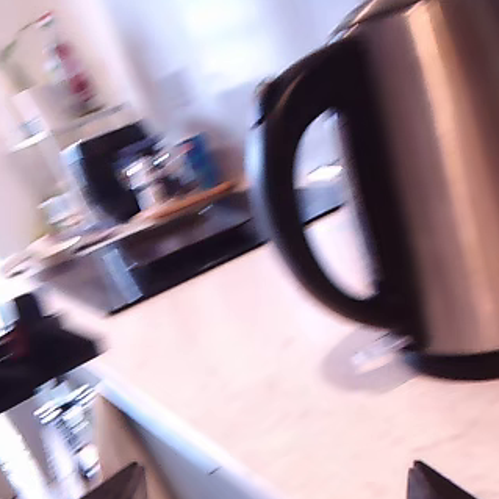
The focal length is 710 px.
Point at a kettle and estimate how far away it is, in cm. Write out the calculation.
Location: (459, 175)
Edges: (351, 17), (488, 378)
Size in the image = √((488 - 351)² + (378 - 17)²) = 386 px
Physical size ≈ 24.7 cm
Distance from the camera = focal length × physical size / size in the image = 710 × 24.7 / 386 = 45.4 cm
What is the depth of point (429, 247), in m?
0.46
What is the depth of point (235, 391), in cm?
60.0
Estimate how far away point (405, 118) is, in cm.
43.6
